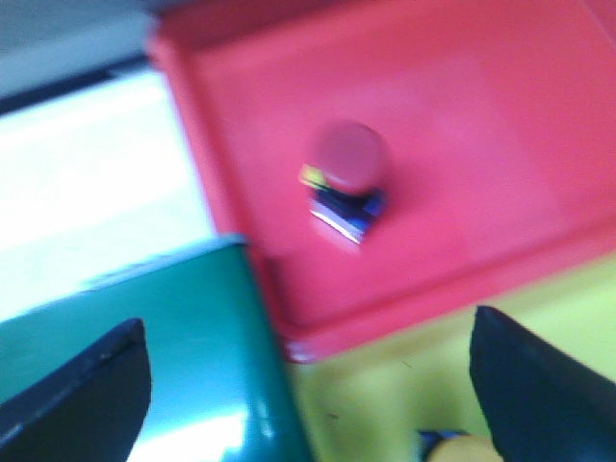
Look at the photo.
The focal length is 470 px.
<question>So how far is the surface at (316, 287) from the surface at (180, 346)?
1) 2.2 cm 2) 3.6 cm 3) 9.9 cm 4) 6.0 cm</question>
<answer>3</answer>
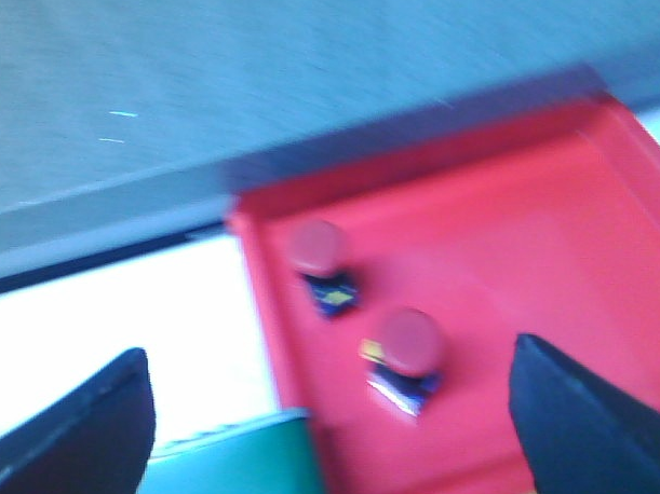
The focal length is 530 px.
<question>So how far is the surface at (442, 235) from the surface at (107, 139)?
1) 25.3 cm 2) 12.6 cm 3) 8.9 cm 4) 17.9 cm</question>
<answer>1</answer>
